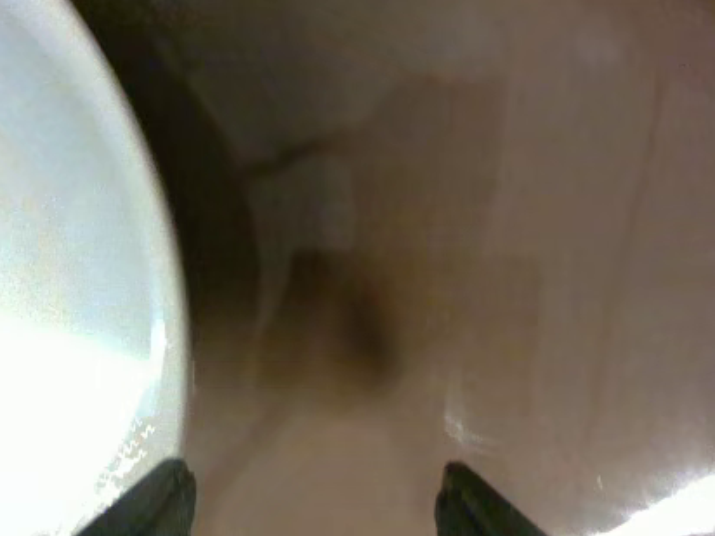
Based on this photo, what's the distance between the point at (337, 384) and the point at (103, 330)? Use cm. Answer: ~5.3 cm
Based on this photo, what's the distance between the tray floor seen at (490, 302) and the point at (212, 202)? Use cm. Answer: ~5.9 cm
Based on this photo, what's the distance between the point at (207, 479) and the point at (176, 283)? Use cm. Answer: ~4.7 cm
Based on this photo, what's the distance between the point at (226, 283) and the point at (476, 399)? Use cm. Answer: ~5.7 cm
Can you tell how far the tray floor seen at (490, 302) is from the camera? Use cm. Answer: ~11.3 cm
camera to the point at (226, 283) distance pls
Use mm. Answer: ~115 mm
